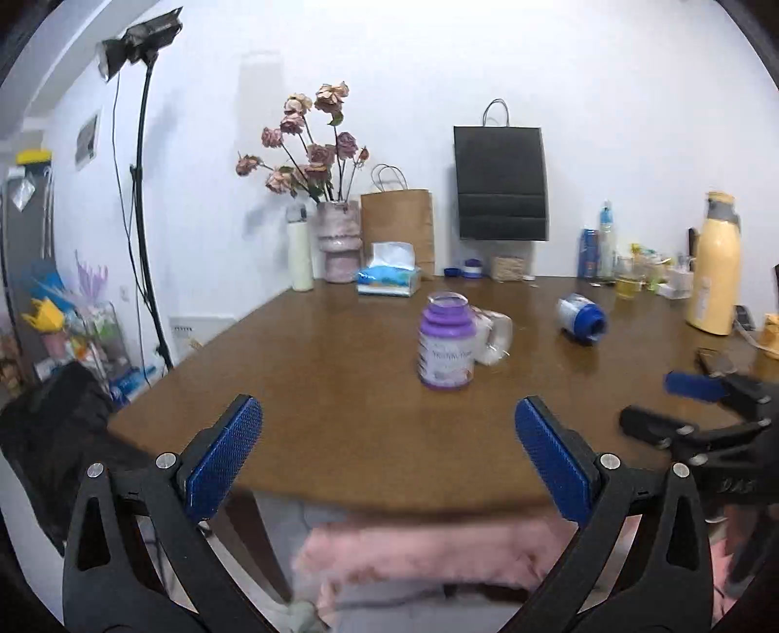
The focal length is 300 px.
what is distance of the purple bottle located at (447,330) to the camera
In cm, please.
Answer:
Approx. 31.0 cm.
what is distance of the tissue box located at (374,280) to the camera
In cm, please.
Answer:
Approx. 70.9 cm.
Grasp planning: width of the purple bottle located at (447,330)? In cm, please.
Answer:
Approx. 6.0 cm.
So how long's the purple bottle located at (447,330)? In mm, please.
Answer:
Approx. 110 mm.
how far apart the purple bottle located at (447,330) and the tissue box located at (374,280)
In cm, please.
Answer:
Approx. 42.0 cm.
